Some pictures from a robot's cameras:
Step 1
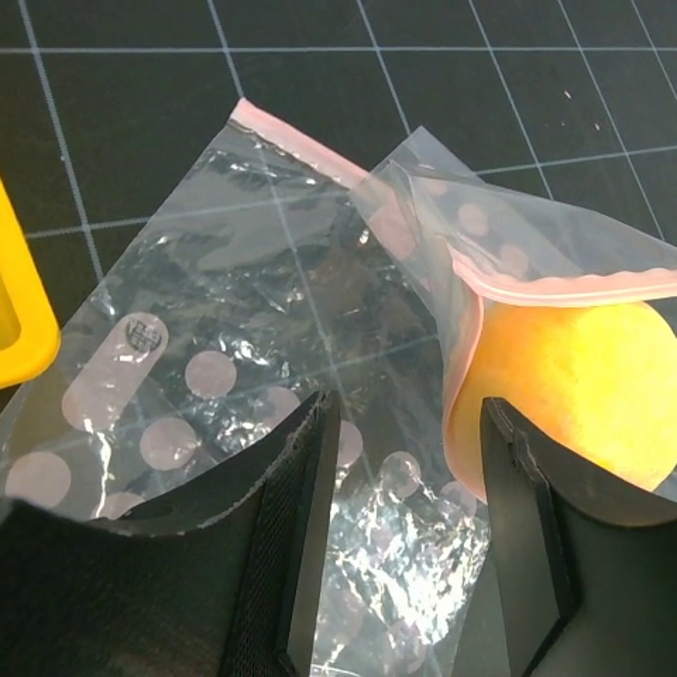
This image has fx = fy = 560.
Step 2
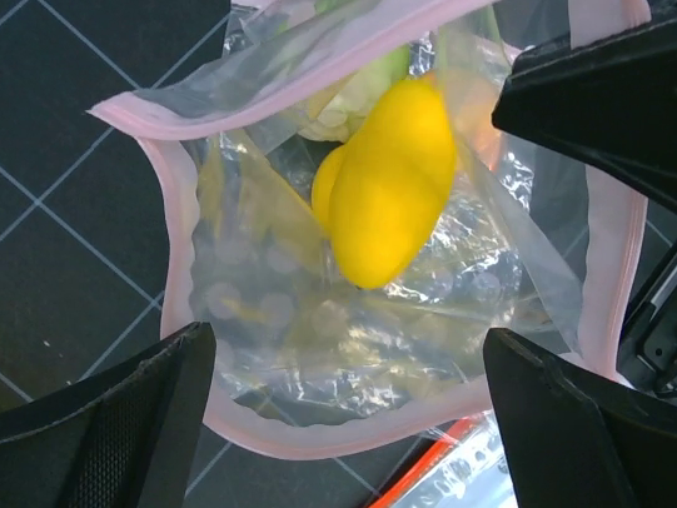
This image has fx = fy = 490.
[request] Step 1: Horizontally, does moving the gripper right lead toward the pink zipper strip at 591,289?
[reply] yes
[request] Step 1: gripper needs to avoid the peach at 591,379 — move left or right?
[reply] left
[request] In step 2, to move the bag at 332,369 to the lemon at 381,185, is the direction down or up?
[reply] up
